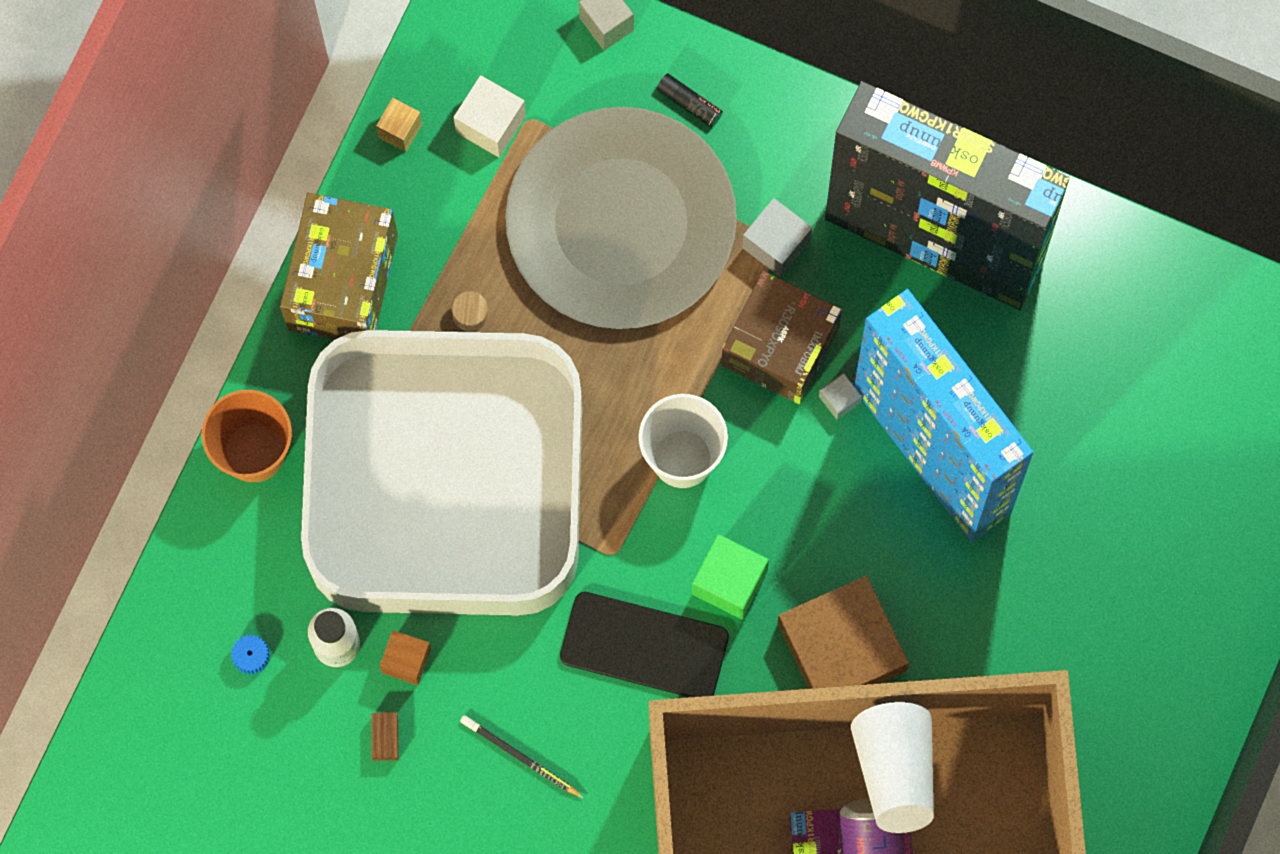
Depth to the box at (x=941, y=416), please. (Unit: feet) 13.2
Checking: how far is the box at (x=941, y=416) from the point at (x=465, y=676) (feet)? 1.9
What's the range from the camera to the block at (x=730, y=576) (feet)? 13.8
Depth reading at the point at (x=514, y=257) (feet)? 14.2
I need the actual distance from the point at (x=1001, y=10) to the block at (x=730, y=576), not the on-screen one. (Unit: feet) 2.1
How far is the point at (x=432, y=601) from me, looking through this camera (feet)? 13.8
